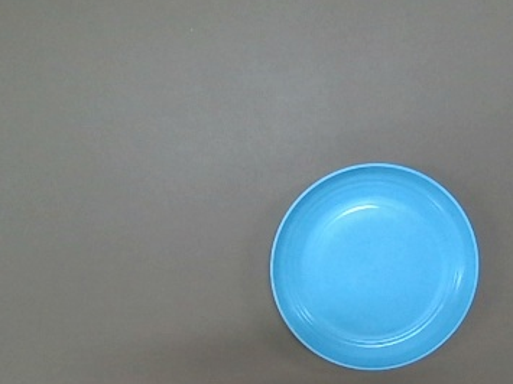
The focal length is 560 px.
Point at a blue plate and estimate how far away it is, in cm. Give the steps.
Pixel: (373, 262)
Opposite edges: (270, 266), (477, 266)
Apparent span = 477 - 270 = 207 px
True span ~ 19.6 cm
Distance = focal length * true span / apparent span = 560 * 19.6 / 207 = 53.0 cm
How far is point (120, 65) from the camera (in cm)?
52.5
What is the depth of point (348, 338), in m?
0.552
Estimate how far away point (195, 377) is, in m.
0.566
